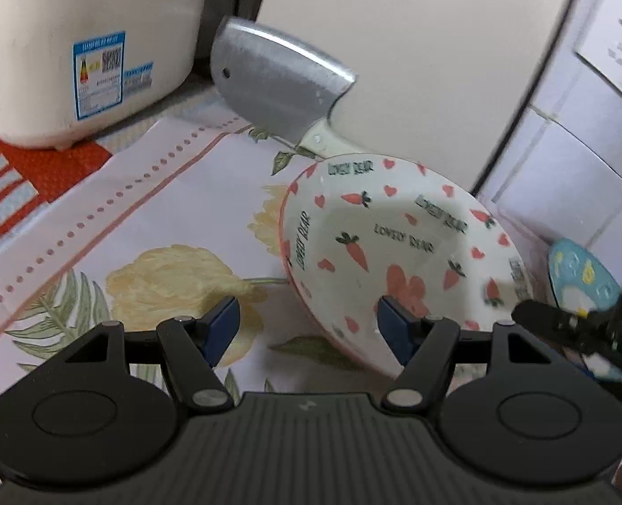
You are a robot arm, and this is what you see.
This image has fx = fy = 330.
As seen in the photo, which lies farther from the camera: the white plate at 395,257 or the flowered tablecloth at 159,226?
(A) the flowered tablecloth
(B) the white plate
B
Tell which is farther away: the rice cooker at 79,44 or the cleaver at 277,84.
(A) the rice cooker
(B) the cleaver
B
Give me the range from the camera to pixel 542,167.
(A) 1318 millimeters
(B) 296 millimeters
(C) 625 millimeters
(D) 140 millimeters
B
How far does pixel 478,120 lie from the point of view of this shot?
(A) 411 millimeters
(B) 254 millimeters
(C) 664 millimeters
(D) 1074 millimeters
B
What is the depth value of pixel 559,148?
(A) 57 millimeters
(B) 125 millimeters
(C) 273 millimeters
C
In this image, which is closer: pixel 86,46 or pixel 474,58?
(A) pixel 474,58
(B) pixel 86,46
B
What depth does the camera see pixel 118,32 at?
(A) 74 millimeters
(B) 175 millimeters
(C) 114 millimeters
B
How far is the rice cooker at 79,44 to the flowered tablecloth at 159,226?
(A) 78 millimeters
(B) 281 millimeters
(C) 148 millimeters
C
